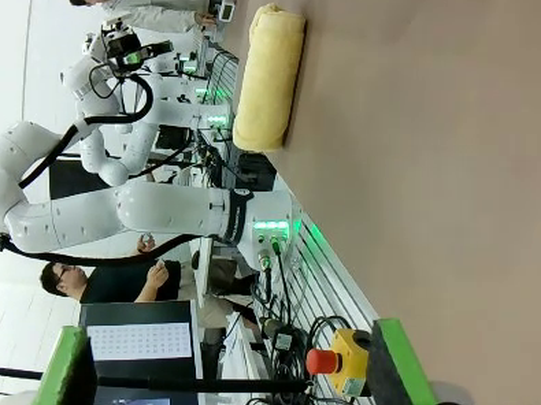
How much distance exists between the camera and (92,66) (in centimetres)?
114.2

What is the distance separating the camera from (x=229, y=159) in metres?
2.19

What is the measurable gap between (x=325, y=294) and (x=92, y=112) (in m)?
0.73

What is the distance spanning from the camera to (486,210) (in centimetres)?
30.6

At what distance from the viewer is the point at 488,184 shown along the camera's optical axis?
1.007ft

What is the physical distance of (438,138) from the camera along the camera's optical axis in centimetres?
36.8

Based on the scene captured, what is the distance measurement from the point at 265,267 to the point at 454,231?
80.2 centimetres

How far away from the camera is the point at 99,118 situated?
45.52 inches

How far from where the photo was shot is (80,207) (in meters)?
1.01

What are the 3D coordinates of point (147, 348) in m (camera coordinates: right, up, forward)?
(-0.340, -0.407, 1.320)

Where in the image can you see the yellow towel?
[267,77]

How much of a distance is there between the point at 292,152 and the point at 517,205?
0.47m

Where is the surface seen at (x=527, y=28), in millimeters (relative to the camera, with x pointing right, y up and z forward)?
(163, 109, 272)

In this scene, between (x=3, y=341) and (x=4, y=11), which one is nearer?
(x=3, y=341)

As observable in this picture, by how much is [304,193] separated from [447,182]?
313 millimetres

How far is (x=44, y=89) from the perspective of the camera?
430.6cm

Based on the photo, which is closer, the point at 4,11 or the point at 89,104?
the point at 89,104

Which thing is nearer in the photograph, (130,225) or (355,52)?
(355,52)
